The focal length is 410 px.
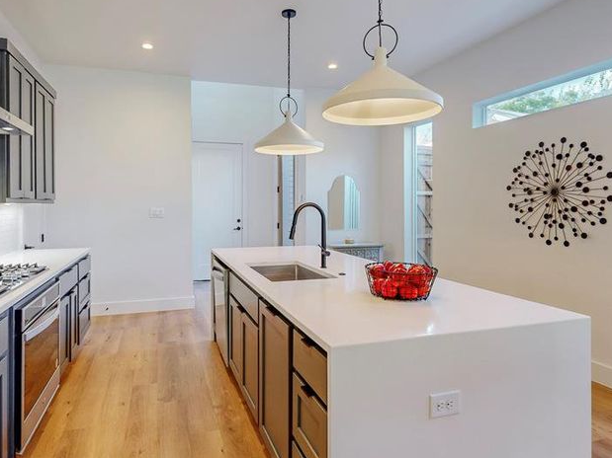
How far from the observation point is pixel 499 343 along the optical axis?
1.45 m

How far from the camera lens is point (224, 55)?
399cm

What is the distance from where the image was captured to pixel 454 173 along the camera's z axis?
4371 millimetres

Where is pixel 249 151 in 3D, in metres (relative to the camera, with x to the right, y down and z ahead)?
(-0.92, -1.27, 6.53)

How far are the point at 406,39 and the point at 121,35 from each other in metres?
2.59

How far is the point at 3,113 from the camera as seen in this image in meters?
1.95

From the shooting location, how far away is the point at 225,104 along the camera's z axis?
6.34 metres

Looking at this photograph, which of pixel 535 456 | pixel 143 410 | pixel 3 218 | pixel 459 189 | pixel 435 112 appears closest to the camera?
pixel 535 456

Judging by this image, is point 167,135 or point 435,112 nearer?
point 435,112

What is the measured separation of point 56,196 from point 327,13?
3.39 metres

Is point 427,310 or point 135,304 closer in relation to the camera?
point 427,310

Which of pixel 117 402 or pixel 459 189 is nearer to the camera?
pixel 117 402

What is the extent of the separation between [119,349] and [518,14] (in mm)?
4338

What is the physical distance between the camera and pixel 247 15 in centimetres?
314

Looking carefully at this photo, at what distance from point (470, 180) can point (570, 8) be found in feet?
5.39

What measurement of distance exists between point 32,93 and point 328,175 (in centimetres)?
344

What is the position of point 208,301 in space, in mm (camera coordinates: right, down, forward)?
(-1274, 927, 5334)

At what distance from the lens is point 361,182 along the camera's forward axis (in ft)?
18.2

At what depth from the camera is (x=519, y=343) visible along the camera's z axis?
148cm

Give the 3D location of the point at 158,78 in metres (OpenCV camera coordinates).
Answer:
(-1.70, -1.75, 4.57)

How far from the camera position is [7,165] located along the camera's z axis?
92.9 inches

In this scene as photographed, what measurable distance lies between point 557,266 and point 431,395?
248 cm

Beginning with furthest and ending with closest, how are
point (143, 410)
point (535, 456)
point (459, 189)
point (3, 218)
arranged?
point (459, 189) > point (3, 218) > point (143, 410) > point (535, 456)
